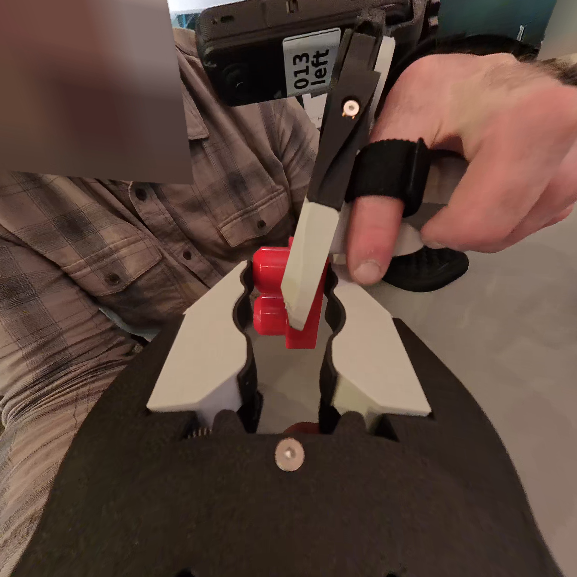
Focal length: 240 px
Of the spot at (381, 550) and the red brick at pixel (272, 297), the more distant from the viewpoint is the red brick at pixel (272, 297).
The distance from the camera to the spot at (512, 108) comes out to 0.078 m.
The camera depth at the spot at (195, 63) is 0.292 m.
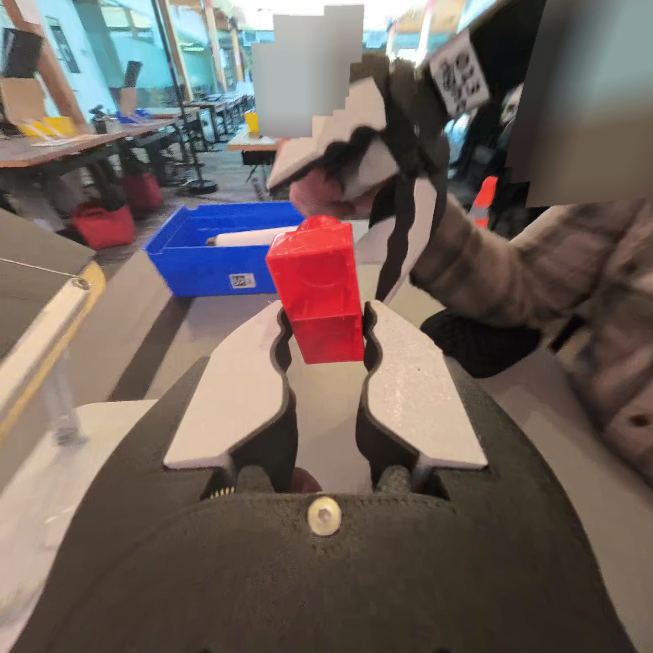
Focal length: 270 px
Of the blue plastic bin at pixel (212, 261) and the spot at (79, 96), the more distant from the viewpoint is the spot at (79, 96).
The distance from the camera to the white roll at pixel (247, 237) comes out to 0.539 m.
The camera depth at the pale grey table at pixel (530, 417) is 0.330 m.
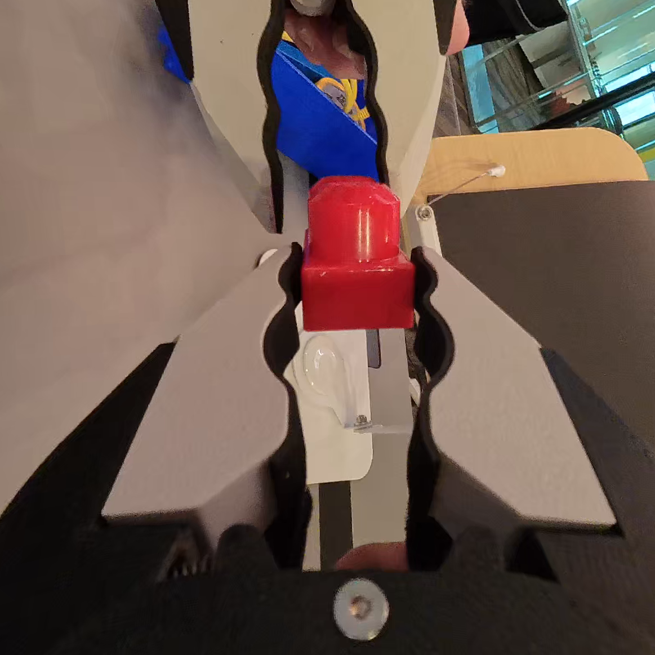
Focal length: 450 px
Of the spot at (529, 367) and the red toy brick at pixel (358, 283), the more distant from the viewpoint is the red toy brick at pixel (358, 283).
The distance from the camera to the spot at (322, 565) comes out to 0.431 m.
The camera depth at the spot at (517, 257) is 0.359 m.
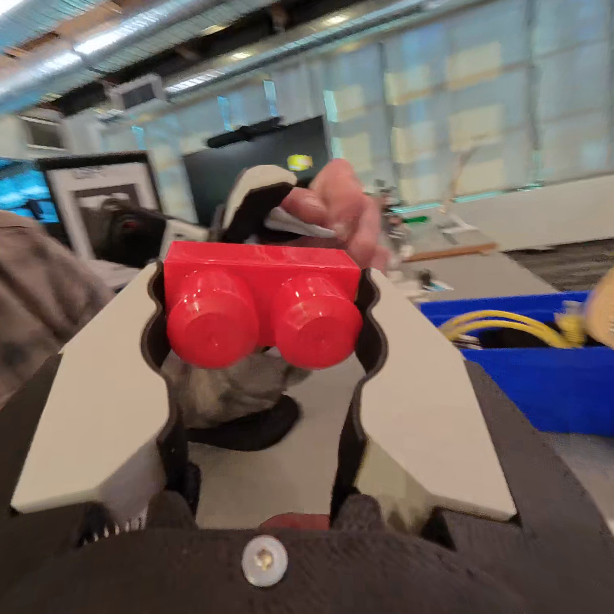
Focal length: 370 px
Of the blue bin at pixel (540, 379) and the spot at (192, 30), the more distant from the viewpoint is the spot at (192, 30).
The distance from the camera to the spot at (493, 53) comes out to 4.447 m.
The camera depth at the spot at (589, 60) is 4.315 m.
